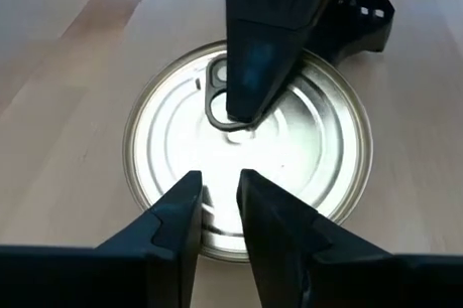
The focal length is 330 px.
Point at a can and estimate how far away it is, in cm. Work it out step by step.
Position in the image: (306, 147)
Edges: (132, 191), (358, 99)
Size in pixels = √((358 - 132)² + (191 - 99)²) = 244 px
Actual size ≈ 8.3 cm
Distance from the camera = focal length · actual size / size in pixels = 330 · 8.3 / 244 = 11.2 cm
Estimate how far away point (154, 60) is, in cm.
18.2
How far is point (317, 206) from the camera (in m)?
0.100
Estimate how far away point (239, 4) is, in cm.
10.5
